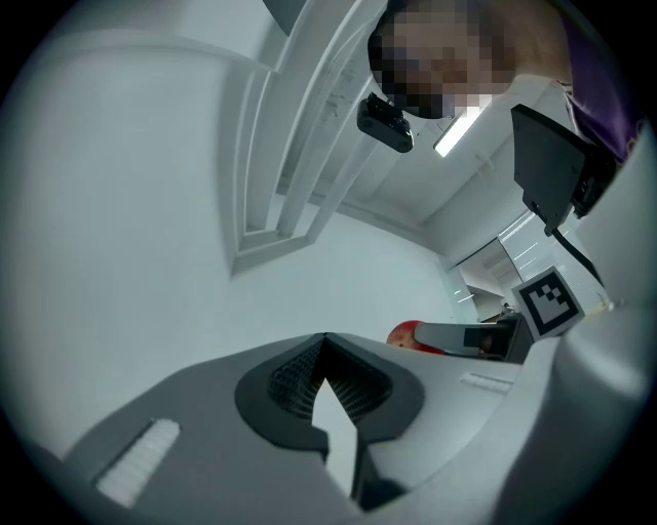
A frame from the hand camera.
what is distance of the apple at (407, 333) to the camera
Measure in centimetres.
20.2 centimeters, roughly.
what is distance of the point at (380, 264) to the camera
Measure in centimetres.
142.3 centimeters, roughly.
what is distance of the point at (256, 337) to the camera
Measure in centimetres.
68.9 centimeters, roughly.
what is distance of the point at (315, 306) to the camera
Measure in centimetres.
92.8 centimeters, roughly.
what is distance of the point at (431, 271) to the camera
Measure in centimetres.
181.8 centimeters, roughly.
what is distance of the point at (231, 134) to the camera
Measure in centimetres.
32.6 centimeters, roughly.
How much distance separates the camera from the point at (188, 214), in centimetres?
It's about 26.2 centimeters away.
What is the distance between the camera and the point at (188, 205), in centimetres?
25.3 centimeters, roughly.
